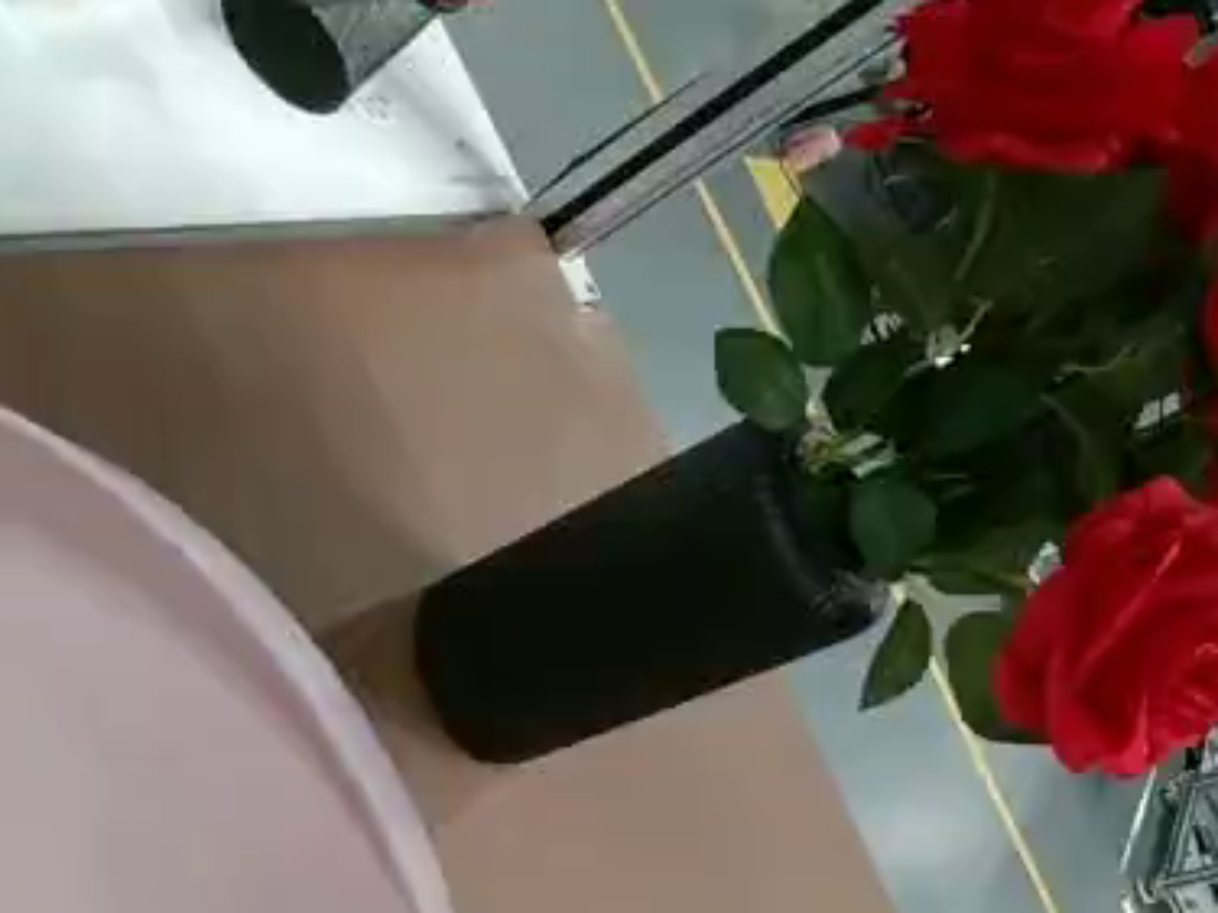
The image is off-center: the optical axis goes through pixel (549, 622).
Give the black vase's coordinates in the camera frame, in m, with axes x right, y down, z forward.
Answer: (0.057, -0.018, 0.478)
